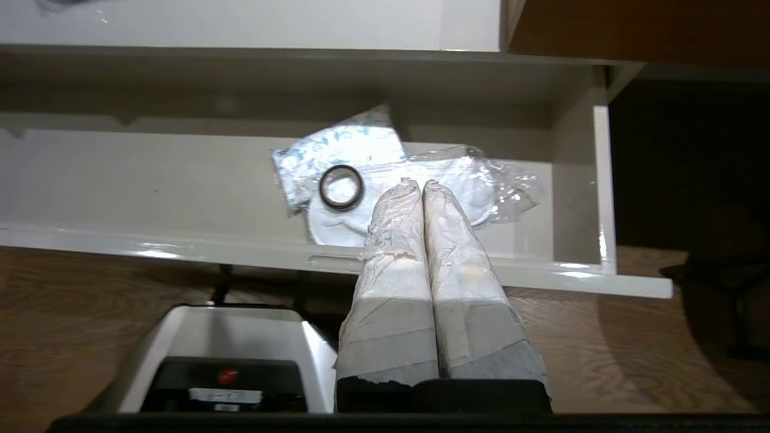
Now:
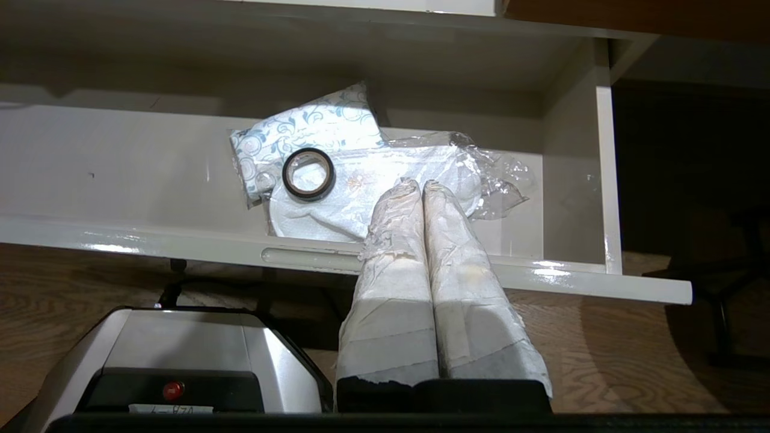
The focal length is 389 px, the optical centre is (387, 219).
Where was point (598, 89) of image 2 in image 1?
[595, 108]
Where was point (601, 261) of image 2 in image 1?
[597, 261]
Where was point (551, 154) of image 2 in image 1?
[559, 162]
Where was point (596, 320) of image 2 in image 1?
[613, 314]
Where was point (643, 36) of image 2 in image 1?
[632, 63]
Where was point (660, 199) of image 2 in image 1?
[677, 196]
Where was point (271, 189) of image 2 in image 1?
[308, 201]
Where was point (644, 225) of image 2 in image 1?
[661, 222]
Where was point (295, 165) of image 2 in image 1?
[329, 179]
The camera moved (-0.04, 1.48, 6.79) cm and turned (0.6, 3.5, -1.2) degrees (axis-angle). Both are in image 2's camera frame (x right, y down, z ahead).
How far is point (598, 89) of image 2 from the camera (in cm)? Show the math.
In image 1: (595, 108)
Lens distortion: small
Corrected for the turn = (595, 108) rotated by (-0.6, -3.5, 1.2) degrees = (567, 120)
Shift in x = 567 - 598 = -31 px
Pixels from centre = 567 - 387 = 180 px
Depth = (focal length × move right - pixels from centre × move ahead) / shift = (389 × (-0.04) - 180 × 6.79) / (-31) = (-15.56 - 1222.2) / (-31) = -1237.76 / (-31) = 39.9 cm
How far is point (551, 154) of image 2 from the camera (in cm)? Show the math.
In image 1: (559, 162)
Lens distortion: small
Corrected for the turn = (559, 162) rotated by (-0.6, -3.5, 1.2) degrees = (532, 171)
Shift in x = 532 - 551 = -19 px
Pixels from centre = 532 - 387 = 145 px
Depth = (focal length × move right - pixels from centre × move ahead) / shift = (389 × (-0.04) - 145 × 6.79) / (-19) = (-15.56 - 984.55) / (-19) = -1000.11 / (-19) = 52.6 cm
